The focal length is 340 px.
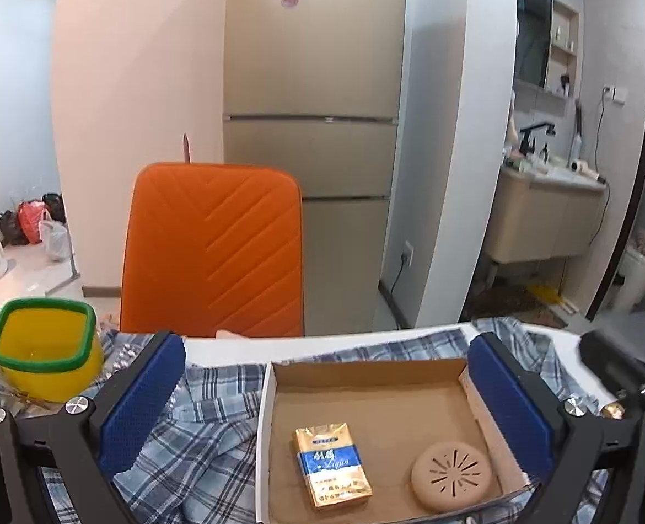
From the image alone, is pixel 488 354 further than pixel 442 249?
No

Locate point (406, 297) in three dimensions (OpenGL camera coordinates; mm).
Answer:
(388, -165, -1535)

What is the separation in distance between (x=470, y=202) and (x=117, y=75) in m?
1.554

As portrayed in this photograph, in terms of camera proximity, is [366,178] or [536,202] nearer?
[366,178]

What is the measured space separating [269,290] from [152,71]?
3.797 ft

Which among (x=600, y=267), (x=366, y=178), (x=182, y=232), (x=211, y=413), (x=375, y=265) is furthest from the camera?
(x=600, y=267)

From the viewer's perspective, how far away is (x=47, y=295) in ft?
4.897

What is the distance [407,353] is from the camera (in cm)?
43.9

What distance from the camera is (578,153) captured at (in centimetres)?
146.2

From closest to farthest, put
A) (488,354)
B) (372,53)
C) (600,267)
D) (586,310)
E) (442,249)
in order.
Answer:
(488,354) → (372,53) → (442,249) → (600,267) → (586,310)

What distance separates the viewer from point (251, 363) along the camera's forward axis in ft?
1.305

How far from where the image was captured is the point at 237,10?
0.696 m

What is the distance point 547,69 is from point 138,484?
2120mm

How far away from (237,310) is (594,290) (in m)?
2.009

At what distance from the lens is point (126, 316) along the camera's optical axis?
631 mm

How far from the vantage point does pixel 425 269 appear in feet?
4.421

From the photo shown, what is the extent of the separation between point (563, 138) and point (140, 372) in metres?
2.243

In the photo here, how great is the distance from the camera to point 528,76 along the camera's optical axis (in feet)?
4.311

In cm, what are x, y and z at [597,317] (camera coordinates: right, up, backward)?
(174.5, -39.6, -161.6)

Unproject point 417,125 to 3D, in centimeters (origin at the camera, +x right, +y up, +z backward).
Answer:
(40.6, 57.4, -131.7)

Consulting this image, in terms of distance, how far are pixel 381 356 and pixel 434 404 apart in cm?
10.3

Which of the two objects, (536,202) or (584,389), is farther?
(536,202)

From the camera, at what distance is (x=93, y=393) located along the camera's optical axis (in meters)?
0.277
